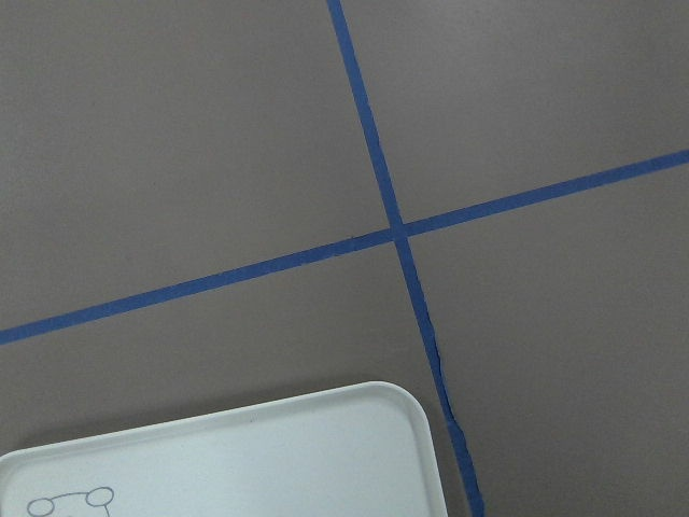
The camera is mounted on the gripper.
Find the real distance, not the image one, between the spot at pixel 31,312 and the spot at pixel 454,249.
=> roughly 30.9 cm
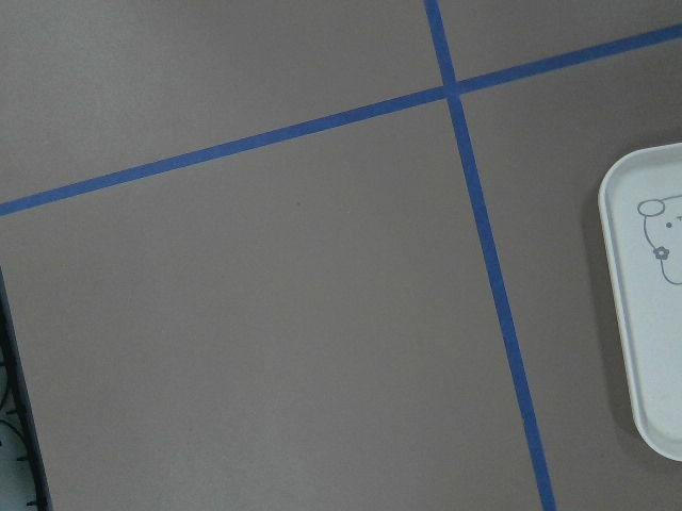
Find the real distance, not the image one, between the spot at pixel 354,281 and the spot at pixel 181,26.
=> roughly 25.1 cm
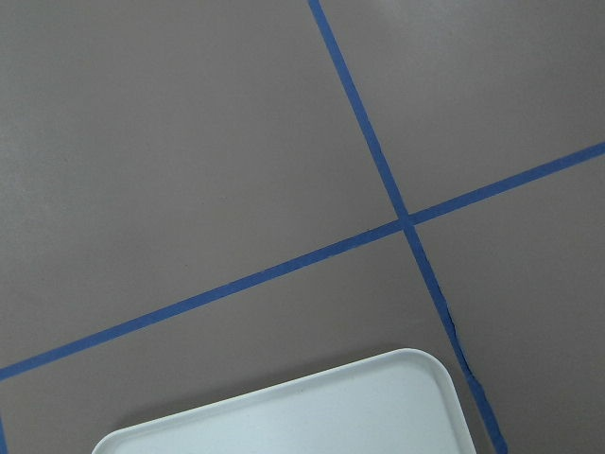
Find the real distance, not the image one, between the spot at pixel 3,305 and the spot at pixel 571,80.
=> roughly 55.7 cm
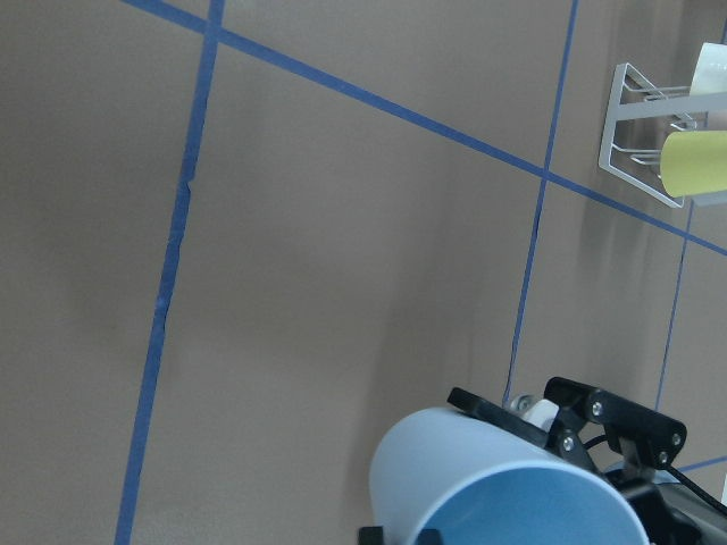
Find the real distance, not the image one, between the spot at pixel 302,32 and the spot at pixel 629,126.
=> roughly 49.7 cm
